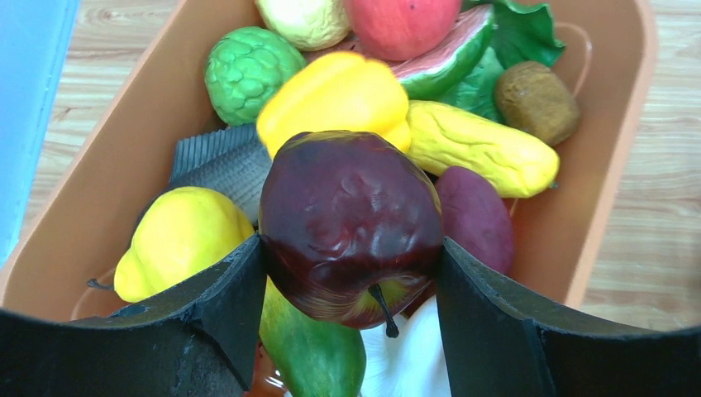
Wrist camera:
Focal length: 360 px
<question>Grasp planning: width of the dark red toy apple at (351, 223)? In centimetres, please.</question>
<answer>About 6.7 centimetres.</answer>
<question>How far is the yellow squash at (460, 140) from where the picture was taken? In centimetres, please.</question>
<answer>About 22.4 centimetres.</answer>
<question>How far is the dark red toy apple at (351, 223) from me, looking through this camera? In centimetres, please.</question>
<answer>About 11.5 centimetres.</answer>
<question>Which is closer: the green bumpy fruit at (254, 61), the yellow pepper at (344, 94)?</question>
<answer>The yellow pepper.</answer>
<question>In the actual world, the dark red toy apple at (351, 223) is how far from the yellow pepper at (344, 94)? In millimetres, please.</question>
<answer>About 99 millimetres.</answer>
